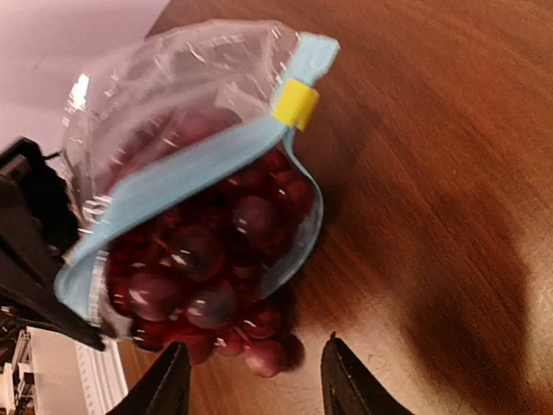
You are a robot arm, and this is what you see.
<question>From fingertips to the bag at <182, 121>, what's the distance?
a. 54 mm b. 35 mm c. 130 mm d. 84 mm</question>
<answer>d. 84 mm</answer>
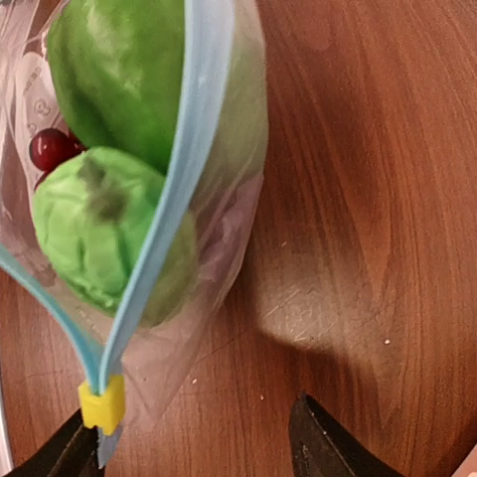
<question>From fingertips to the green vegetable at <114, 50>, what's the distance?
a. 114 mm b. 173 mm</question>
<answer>a. 114 mm</answer>
